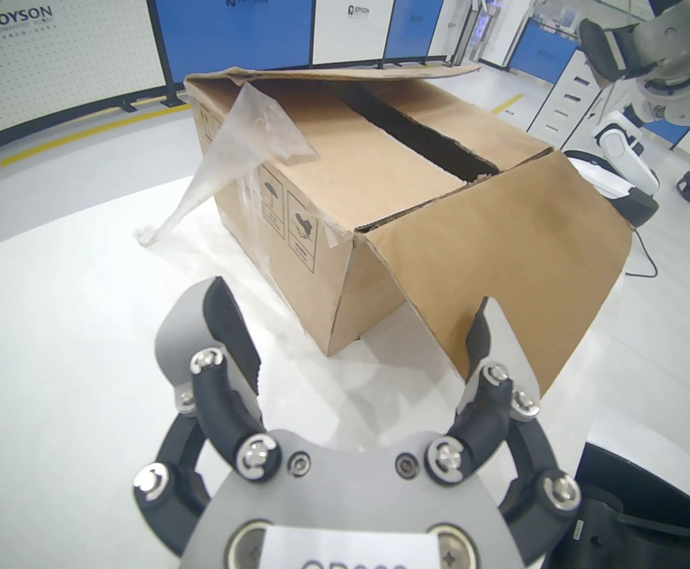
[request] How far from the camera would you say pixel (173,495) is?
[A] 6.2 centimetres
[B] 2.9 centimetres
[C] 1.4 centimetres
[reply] [A] 6.2 centimetres
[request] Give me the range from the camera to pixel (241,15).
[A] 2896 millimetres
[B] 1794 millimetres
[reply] [B] 1794 millimetres
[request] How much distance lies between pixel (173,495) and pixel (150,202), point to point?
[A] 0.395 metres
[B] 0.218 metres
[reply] [A] 0.395 metres
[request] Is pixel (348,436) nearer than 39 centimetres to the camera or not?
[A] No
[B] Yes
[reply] [B] Yes
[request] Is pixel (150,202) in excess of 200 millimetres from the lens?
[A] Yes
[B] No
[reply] [A] Yes
